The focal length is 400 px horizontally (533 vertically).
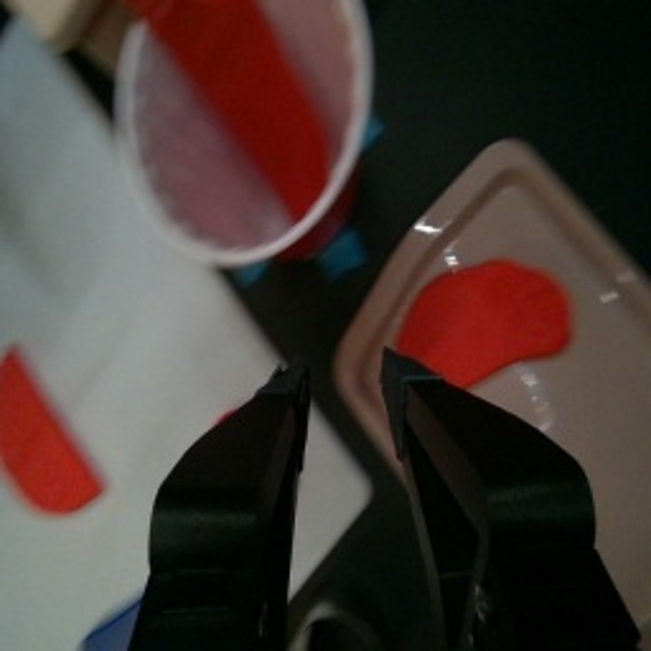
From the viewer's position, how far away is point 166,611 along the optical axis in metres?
0.066

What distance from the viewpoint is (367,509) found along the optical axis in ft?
0.877

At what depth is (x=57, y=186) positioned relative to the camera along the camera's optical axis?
35.2 centimetres

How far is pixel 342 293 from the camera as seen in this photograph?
0.906 feet

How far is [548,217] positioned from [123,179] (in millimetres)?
319

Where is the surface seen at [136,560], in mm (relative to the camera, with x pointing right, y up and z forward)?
(-155, -144, 321)

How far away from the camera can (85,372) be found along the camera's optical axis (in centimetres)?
33.9

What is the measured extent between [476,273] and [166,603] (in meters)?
0.225

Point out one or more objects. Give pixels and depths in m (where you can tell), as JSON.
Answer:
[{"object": "red cup", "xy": [242, 115]}, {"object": "plate", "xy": [550, 397], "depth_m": 0.235}]

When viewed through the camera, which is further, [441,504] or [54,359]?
[54,359]

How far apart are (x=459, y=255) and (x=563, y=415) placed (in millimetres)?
93

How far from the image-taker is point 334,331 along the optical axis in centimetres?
27.7

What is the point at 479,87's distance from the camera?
0.253 metres

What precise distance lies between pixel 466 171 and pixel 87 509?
35.8cm

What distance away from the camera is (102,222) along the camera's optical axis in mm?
337

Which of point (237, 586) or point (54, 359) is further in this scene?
point (54, 359)

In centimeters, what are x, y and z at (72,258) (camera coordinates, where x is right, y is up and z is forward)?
(-22.3, 4.3, 34.7)

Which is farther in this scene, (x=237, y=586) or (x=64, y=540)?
(x=64, y=540)
